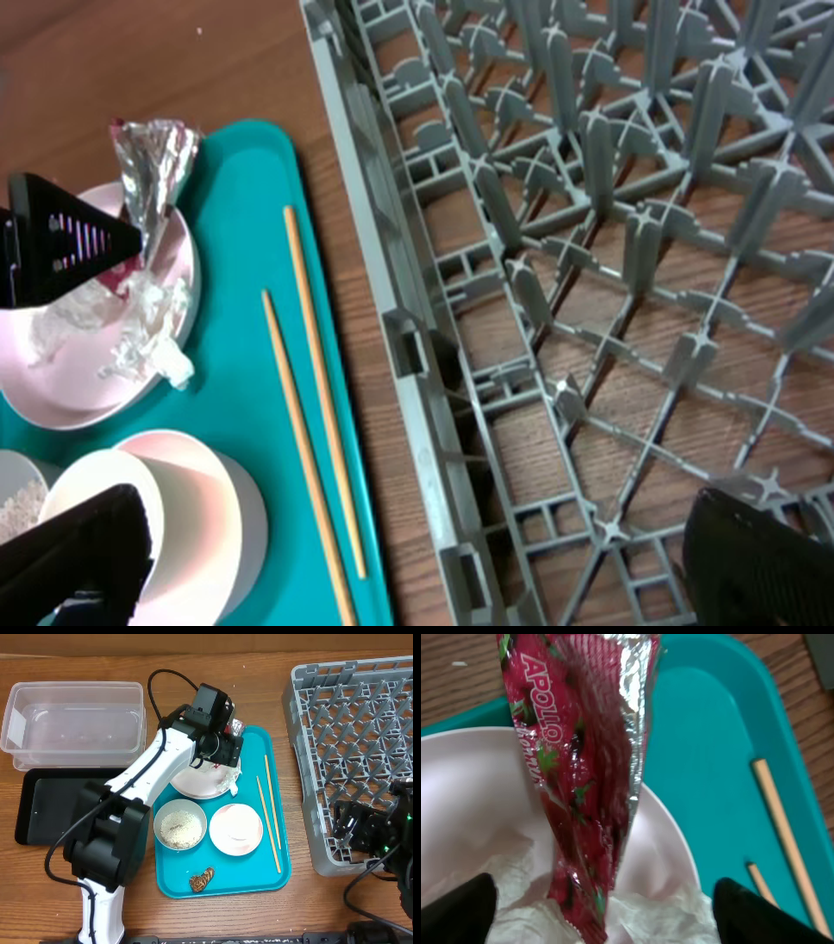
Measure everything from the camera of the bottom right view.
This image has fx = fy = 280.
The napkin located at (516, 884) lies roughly 0.05 m from the fingertips.
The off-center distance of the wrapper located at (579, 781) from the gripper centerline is 0.01 m left.
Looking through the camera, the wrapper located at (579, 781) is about 0.11 m away.
